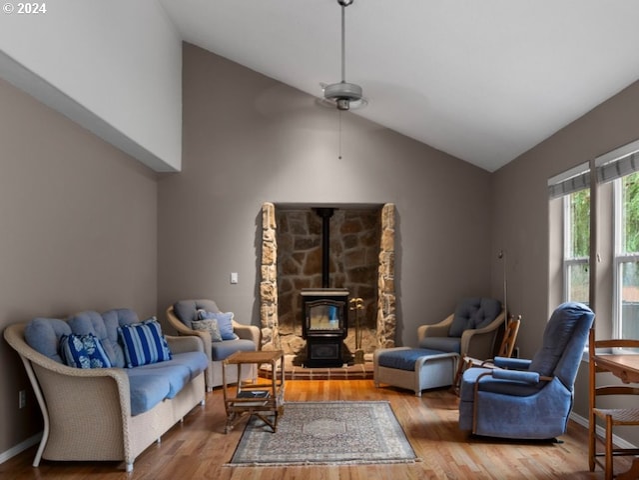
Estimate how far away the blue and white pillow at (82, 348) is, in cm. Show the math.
Edge pixels: (60, 351), (106, 351)
Real size ≈ 30.2 cm
Size in the image = 106 − 60 = 46 px
Focal length ≈ 590 px
Distance = focal length × real size / size in the image = 590 × 30.2 / 46 = 387.3 cm
